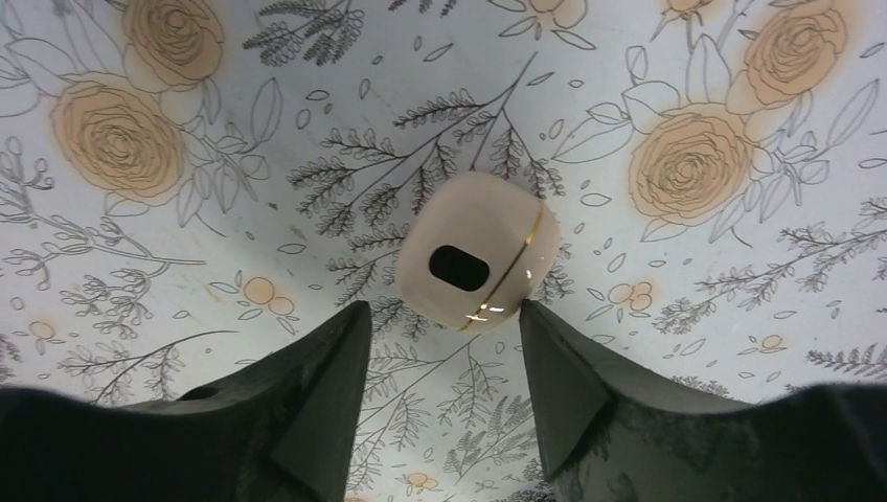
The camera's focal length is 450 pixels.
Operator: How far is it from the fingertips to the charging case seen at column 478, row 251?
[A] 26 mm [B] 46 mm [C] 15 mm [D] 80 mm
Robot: A
